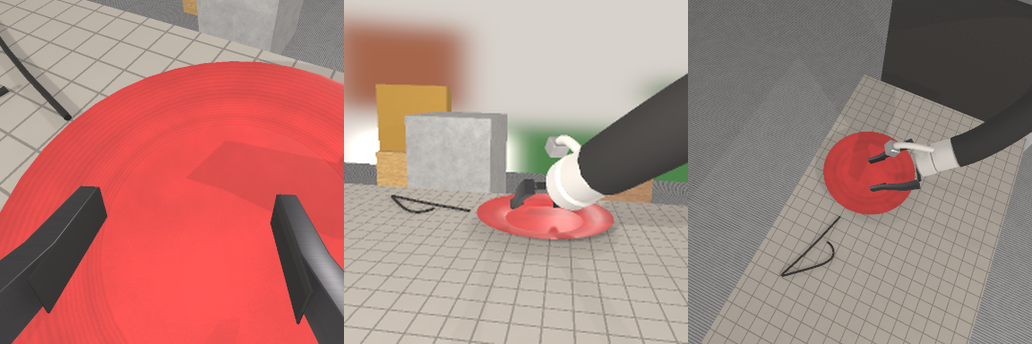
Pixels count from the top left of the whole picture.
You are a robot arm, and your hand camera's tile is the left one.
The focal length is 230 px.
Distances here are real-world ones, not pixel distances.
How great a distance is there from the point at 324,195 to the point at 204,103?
0.10 metres

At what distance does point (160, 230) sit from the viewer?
12.5 centimetres

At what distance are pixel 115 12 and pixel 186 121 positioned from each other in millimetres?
178

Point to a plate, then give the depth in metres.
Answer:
(214,205), 0.126 metres

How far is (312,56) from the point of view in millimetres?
1456

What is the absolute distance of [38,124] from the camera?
0.19m

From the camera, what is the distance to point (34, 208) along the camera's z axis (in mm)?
136

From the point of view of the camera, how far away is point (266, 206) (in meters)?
0.12

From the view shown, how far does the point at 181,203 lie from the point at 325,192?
80mm

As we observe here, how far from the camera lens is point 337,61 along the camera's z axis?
1393 millimetres

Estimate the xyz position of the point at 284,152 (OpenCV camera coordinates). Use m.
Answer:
(0.069, -0.012, 0.133)

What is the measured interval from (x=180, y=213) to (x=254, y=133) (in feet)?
0.23

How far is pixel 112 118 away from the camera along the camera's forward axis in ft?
0.53

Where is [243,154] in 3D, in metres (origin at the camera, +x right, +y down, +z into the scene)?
(0.045, -0.011, 0.138)

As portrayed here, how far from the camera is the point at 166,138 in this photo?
0.15 metres
